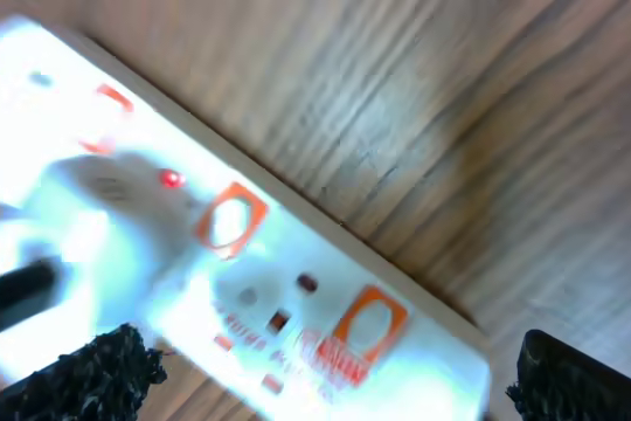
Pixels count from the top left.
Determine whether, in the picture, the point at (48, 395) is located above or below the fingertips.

below

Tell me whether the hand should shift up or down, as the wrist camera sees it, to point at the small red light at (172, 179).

up

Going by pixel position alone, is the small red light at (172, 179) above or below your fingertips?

above

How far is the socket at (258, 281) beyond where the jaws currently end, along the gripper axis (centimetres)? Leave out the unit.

2.9

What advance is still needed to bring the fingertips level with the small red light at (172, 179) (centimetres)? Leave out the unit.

4.0

